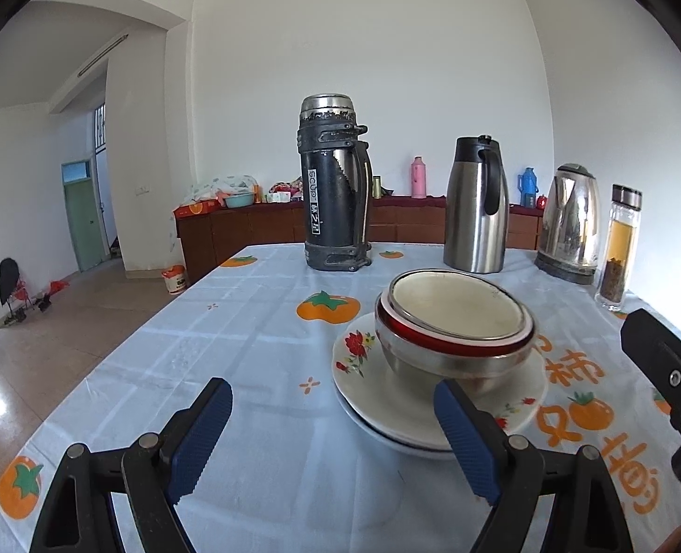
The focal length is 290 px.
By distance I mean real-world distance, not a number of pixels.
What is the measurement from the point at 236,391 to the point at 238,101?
9.704 ft

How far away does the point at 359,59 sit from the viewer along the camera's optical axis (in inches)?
81.23

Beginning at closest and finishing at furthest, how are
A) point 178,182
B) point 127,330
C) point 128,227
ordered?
point 127,330 < point 178,182 < point 128,227

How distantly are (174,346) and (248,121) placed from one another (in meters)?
2.74

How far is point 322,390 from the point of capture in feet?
0.78

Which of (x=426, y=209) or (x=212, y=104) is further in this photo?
(x=212, y=104)

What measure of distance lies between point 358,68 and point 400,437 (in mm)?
2789

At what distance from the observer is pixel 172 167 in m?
2.63

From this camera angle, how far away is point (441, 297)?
0.734ft

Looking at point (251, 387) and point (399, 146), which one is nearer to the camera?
point (251, 387)

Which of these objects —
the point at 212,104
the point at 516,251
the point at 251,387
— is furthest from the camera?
the point at 212,104

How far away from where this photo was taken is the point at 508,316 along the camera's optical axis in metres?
0.19

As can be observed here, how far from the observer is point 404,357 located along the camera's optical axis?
173 mm

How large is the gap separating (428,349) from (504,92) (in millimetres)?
2904

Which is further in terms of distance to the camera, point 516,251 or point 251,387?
point 516,251

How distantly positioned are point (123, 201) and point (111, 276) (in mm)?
1357

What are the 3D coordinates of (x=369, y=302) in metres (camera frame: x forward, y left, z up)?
(0.402, -0.041, -0.037)

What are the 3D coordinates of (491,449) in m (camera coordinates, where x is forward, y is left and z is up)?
(0.063, -0.044, -0.048)

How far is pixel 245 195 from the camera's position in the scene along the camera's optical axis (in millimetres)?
2423

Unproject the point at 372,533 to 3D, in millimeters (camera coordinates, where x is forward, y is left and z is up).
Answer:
(114, -20, -145)

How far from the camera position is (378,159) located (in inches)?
93.84

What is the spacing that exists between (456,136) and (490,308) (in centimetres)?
252.8

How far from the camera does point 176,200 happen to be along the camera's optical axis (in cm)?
275.0
